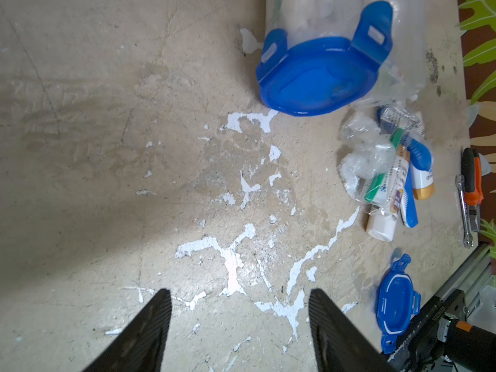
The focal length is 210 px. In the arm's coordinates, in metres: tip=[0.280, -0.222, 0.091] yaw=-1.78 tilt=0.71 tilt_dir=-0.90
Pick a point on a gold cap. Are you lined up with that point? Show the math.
Gold cap: at (424, 192)
Where the gripper would land if lowered straight down: (194, 257)
Gap right in the image: about 0.336 m
Gap up in the image: about 0.051 m
Image right, in the arm's axes = (cos(yaw), sin(yaw)) = (cos(-1.78), sin(-1.78)) = (-0.208, -0.978)
Image up, in the arm's axes = (-sin(yaw), cos(yaw)) = (0.978, -0.208)
Move = gap right * image right + gap up * image up = 0.336 * (-0.208, -0.978) + 0.051 * (0.978, -0.208) = (-0.020, -0.339) m
Goal = tip + move = (0.280, -0.222) + (-0.020, -0.339) = (0.260, -0.561) m
Distance to move = sqrt((-0.020)^2 + (-0.339)^2) = 0.340 m
Lined up (within 0.02 m)? 0.340 >= 0.02, so no
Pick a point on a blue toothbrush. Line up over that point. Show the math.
Blue toothbrush: at (409, 203)
Where the gripper would land if lowered straight down: (194, 257)
Gap right in the image: about 0.324 m
Gap up in the image: about 0.035 m
Image right, in the arm's axes = (cos(yaw), sin(yaw)) = (cos(-1.78), sin(-1.78)) = (-0.208, -0.978)
Image up, in the arm's axes = (-sin(yaw), cos(yaw)) = (0.978, -0.208)
Move = gap right * image right + gap up * image up = 0.324 * (-0.208, -0.978) + 0.035 * (0.978, -0.208) = (-0.033, -0.324) m
Goal = tip + move = (0.280, -0.222) + (-0.033, -0.324) = (0.247, -0.546) m
Distance to move = sqrt((-0.033)^2 + (-0.324)^2) = 0.326 m
Lined up to begin with (within 0.02 m)? 0.326 >= 0.02, so no
